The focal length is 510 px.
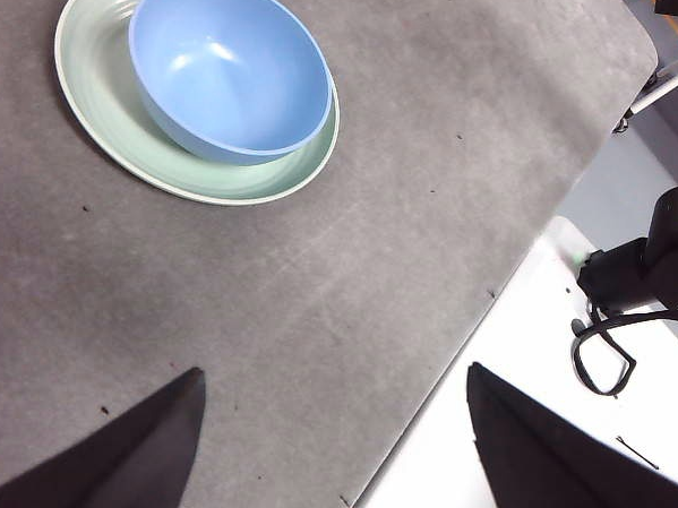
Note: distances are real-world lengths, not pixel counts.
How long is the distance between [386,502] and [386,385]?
0.078 m

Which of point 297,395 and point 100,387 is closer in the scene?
point 100,387

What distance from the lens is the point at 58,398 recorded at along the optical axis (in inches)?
11.02

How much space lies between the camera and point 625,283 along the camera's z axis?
48.1 cm

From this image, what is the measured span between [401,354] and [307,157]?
170mm

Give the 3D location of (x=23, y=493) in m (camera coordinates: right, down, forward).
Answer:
(-0.045, 0.034, 0.073)

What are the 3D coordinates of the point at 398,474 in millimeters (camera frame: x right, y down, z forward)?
(42, 154, 359)

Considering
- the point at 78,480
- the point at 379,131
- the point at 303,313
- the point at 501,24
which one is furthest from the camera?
the point at 501,24

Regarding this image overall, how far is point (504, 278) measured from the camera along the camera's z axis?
47.5cm

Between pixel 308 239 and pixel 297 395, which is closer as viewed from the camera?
pixel 297 395

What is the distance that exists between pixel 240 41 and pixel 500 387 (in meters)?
0.374

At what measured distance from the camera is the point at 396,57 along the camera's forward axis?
510mm

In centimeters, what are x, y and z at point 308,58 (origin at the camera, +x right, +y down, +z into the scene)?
(-2.4, -15.3, 40.2)

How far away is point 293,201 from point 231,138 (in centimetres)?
6.5

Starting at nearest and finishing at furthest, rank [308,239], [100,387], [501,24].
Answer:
1. [100,387]
2. [308,239]
3. [501,24]

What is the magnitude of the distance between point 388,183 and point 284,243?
12.1 centimetres

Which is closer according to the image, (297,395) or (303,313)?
(297,395)

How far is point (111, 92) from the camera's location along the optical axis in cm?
35.0

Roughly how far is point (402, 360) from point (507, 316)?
0.410ft

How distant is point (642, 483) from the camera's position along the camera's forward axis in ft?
0.239

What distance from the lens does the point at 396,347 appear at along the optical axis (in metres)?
0.394

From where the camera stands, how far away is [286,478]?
323mm

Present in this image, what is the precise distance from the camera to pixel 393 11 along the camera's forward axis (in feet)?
1.741
